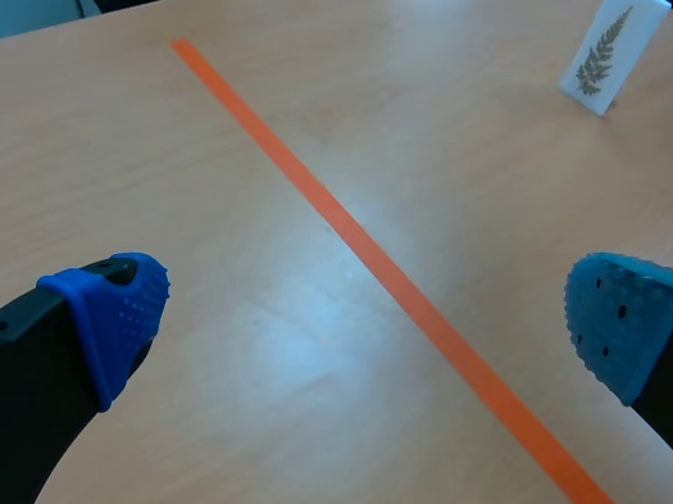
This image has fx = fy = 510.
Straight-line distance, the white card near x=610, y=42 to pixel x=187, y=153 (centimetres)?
Best guess: 39.6 cm.
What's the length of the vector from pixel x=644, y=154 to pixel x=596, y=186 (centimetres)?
7.1 cm
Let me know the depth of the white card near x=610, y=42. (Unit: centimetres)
Roughly 46.5 cm from the viewpoint.
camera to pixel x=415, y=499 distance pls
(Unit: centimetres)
I'd say 27.1 cm.
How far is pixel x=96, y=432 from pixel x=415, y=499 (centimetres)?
I get 18.3 cm.
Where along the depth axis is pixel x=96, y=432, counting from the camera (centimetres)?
28.3 cm or so.
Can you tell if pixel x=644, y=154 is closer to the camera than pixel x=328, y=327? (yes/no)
No
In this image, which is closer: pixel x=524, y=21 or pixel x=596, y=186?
Going with pixel x=596, y=186.
